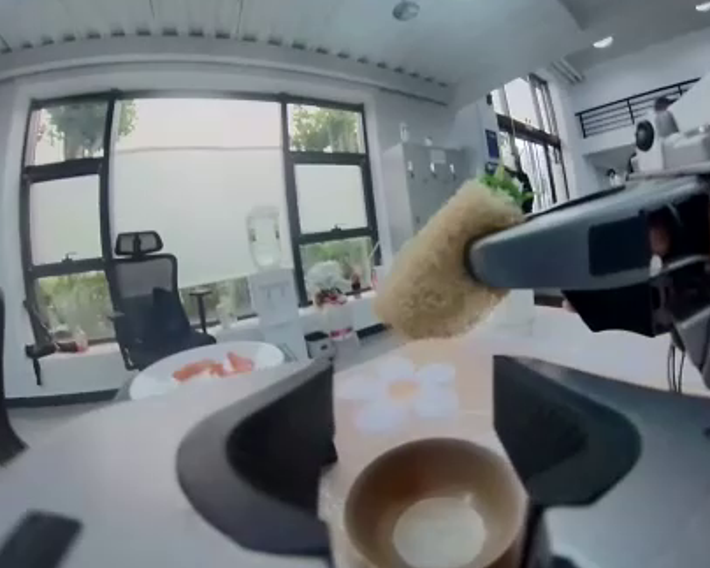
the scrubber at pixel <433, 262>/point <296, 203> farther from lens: Point <296, 203>
